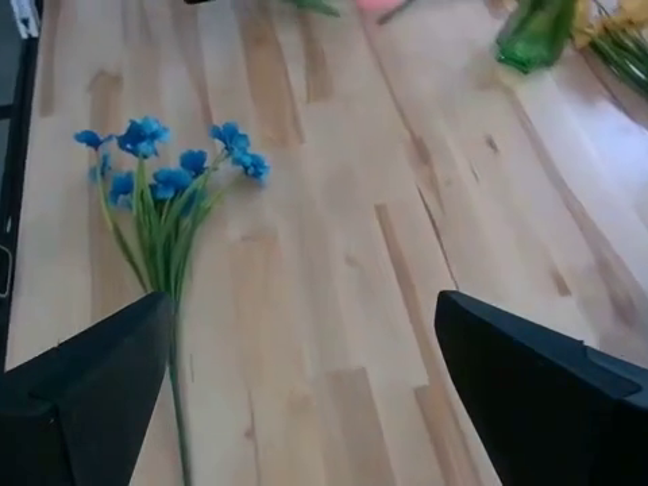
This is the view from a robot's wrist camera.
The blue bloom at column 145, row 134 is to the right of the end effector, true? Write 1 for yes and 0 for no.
0
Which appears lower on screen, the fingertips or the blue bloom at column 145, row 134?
the fingertips
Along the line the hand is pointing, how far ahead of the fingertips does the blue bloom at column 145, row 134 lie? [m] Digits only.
0.260
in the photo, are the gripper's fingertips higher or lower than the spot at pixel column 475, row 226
lower
